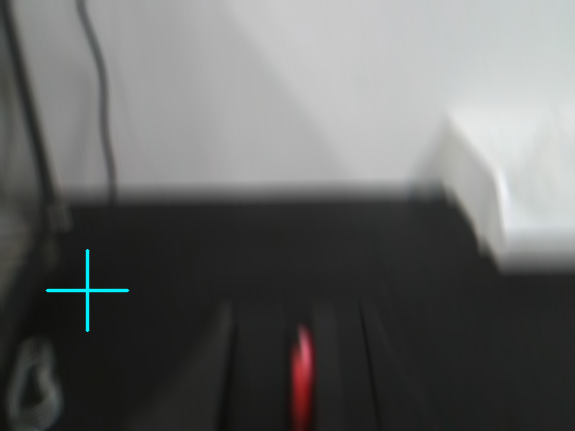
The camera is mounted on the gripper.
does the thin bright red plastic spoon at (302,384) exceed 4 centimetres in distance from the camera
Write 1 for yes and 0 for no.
1
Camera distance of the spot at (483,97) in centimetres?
82.6 centimetres or so.
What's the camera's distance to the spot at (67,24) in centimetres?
About 74.4 centimetres.
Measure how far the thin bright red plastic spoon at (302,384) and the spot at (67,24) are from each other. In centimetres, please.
75.8 centimetres
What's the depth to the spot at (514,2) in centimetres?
Roughly 76.0 centimetres from the viewpoint.
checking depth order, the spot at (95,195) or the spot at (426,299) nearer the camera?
The spot at (426,299) is closer.
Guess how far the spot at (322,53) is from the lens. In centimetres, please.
About 78.1 centimetres from the camera.
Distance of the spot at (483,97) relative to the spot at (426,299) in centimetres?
Approximately 33.6 centimetres.
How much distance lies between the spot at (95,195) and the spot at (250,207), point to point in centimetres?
The distance is about 23.2 centimetres.
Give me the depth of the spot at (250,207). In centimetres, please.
83.8 centimetres.
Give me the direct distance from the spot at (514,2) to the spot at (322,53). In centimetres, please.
It comes to 25.9 centimetres.
